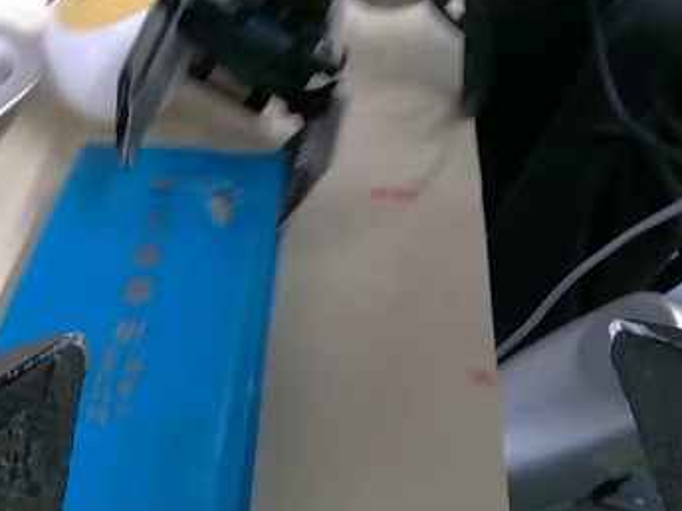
Give me the direct distance from pixel [250, 420] to pixel [127, 282]. Give it in centimetres. A rough figure will do. Digits only. -> 6
20 cm — is pixel [385, 163] closer than that to the camera? (Y/N) -> N
So how far away from us is pixel [399, 28] in this picture? Give it in centimetres. A rough figure will do. Digits only. -> 43
Tell me how far into the scene pixel [250, 420] sits, measured from the camera. Give it in centimetres. A rough figure will do. Digits only. -> 23
Quick one: depth of pixel [70, 62]? Give it in centimetres. A rough figure will do. Digits only. -> 32
Find the distance between pixel [127, 282] and the camera. Give it in centimetres. A rough figure will do. Digits only. -> 25
How far back from the lens is pixel [389, 385]? Give it in centimetres. A rough figure will do. Digits only. -> 25
Estimate the camera's range to pixel [304, 16]. Give it in centimetres. A rough figure will do. Digits only. -> 29
